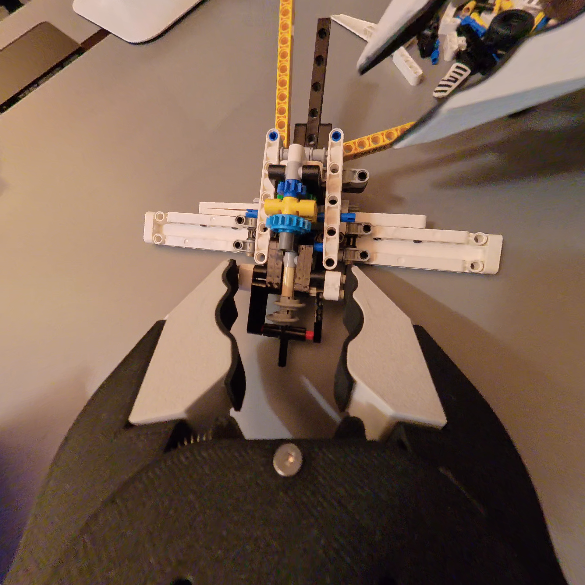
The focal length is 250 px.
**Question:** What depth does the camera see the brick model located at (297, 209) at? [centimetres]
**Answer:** The depth is 11 centimetres.

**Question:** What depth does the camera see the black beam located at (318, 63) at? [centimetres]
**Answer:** The depth is 14 centimetres.

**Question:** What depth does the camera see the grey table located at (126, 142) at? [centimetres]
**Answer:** The depth is 23 centimetres.

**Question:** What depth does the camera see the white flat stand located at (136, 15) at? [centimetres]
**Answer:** The depth is 28 centimetres.

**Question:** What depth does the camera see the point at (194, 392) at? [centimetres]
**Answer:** The depth is 7 centimetres.

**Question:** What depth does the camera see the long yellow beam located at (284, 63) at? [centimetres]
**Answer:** The depth is 14 centimetres.

